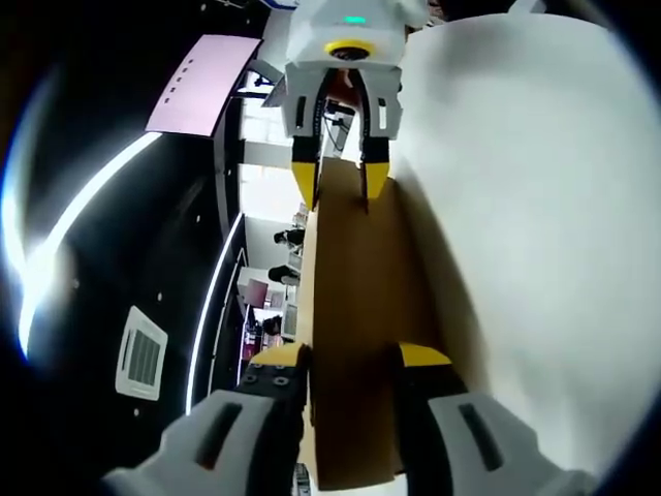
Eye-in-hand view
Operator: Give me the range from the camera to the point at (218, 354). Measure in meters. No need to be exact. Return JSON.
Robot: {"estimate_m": 4.2}
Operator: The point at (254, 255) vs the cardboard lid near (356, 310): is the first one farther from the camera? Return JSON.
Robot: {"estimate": true}
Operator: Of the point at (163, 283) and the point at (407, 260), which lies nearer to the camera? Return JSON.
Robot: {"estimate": "point at (407, 260)"}
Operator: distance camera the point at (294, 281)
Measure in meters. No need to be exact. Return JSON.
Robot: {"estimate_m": 3.0}
